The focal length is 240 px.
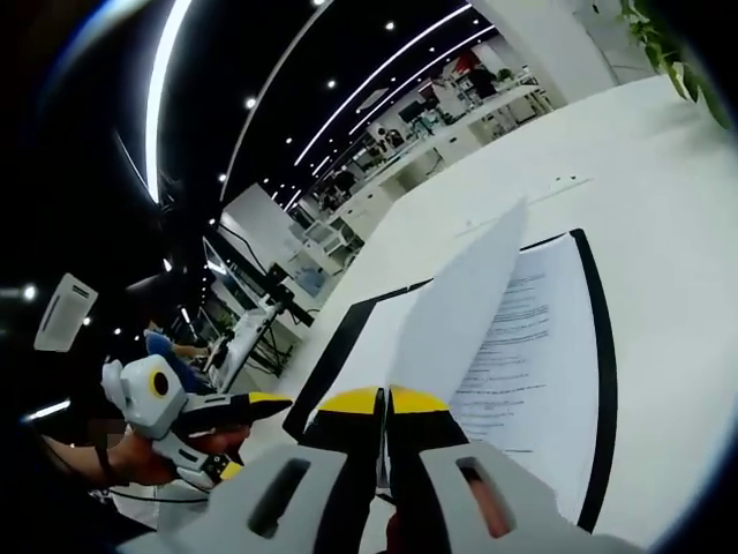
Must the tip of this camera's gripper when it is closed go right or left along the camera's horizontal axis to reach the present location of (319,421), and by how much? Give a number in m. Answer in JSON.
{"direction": "left", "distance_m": 0.024}

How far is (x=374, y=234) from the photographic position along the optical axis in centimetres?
93.3

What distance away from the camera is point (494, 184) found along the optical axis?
488mm

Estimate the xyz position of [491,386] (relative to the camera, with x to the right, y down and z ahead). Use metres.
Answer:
(0.098, 0.089, 0.181)

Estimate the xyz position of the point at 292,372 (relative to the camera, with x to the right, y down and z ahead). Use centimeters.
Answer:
(-20.9, 21.9, 54.3)

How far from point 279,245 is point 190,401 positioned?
456.8 centimetres

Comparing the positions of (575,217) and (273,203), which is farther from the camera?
(273,203)

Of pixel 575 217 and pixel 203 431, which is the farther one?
pixel 575 217

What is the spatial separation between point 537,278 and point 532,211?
0.162 meters

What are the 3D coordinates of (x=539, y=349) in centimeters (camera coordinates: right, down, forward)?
(13.7, 5.7, 17.0)

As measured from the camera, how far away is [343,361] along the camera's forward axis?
411 millimetres

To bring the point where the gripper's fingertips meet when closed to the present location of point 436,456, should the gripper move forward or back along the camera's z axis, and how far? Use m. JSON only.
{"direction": "back", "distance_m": 0.070}

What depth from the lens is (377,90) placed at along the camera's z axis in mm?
4678

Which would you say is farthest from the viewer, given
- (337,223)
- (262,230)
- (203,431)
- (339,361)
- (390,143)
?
(390,143)

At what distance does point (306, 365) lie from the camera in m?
0.515

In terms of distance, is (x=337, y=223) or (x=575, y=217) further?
(x=337, y=223)

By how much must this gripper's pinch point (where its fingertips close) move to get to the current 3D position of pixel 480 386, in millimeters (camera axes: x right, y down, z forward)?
(87, 30, 64)

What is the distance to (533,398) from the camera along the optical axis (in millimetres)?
143

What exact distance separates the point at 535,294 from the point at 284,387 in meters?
0.540

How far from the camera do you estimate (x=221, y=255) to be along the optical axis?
49.4 centimetres

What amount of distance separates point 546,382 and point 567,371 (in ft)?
0.066

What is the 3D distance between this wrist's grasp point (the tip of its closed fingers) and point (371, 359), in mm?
232

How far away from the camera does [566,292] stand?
18.2cm

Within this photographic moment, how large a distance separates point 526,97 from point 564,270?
4887 mm

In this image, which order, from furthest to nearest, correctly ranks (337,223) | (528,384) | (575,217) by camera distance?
(337,223) → (575,217) → (528,384)

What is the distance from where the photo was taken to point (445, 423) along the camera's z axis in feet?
0.245

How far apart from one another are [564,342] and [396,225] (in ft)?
2.306
